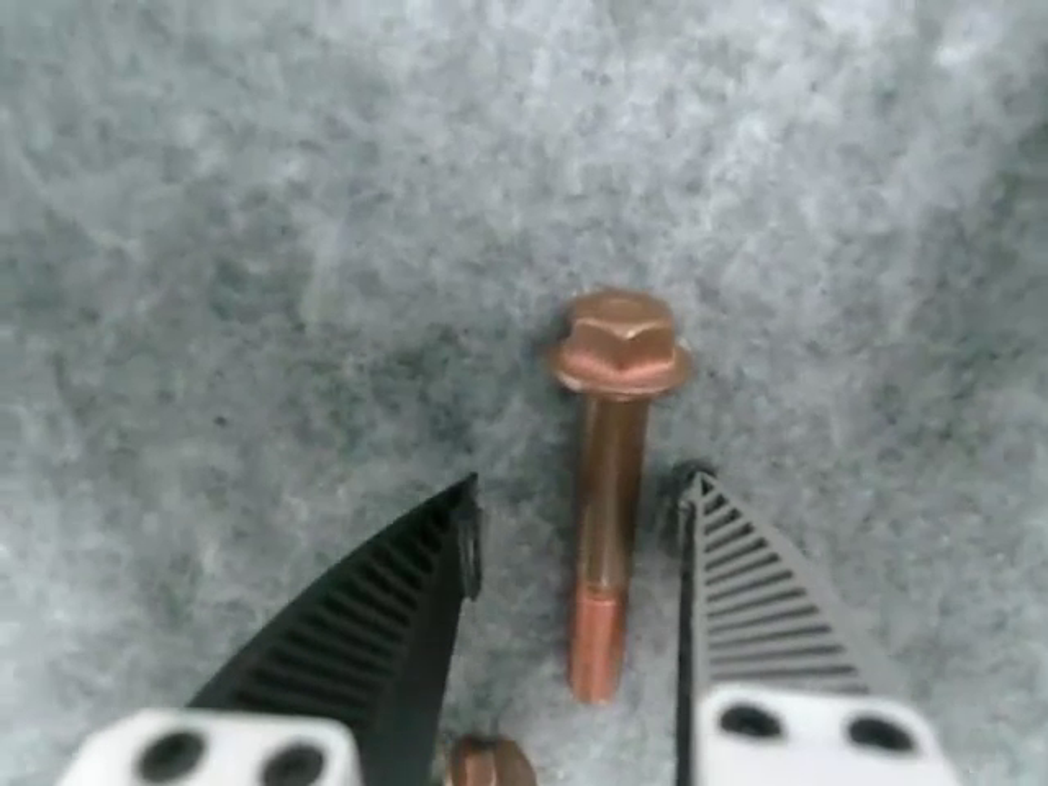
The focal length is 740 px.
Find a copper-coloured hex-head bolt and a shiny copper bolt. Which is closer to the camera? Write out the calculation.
Copper-coloured hex-head bolt: pixel (478, 760), depth ≈ 13.5 cm
Shiny copper bolt: pixel (619, 359), depth ≈ 9.9 cm
Comparison: 9.9 < 13.5
Closer to the camera: shiny copper bolt
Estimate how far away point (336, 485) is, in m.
0.121
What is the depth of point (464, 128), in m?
0.100
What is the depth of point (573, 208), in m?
0.103
